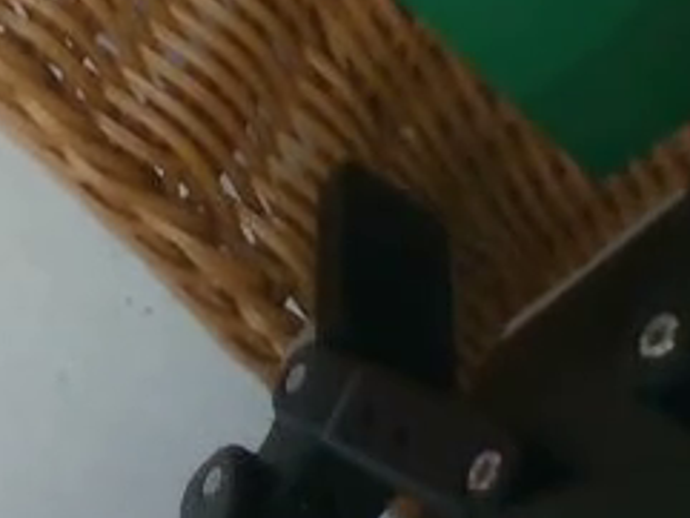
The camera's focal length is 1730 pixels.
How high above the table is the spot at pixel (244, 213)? 4.9 cm
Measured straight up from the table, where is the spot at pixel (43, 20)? 4.9 cm
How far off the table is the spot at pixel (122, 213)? 6.0 cm
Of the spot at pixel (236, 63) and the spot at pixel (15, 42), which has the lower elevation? the spot at pixel (236, 63)
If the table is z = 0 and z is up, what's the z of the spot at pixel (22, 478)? 0.0 cm
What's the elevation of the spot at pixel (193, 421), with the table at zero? 0.0 cm
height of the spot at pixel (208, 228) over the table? 5.6 cm
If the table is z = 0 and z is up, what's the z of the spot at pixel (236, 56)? 3.1 cm
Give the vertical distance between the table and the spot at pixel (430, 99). 1.5 cm
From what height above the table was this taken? 28.4 cm
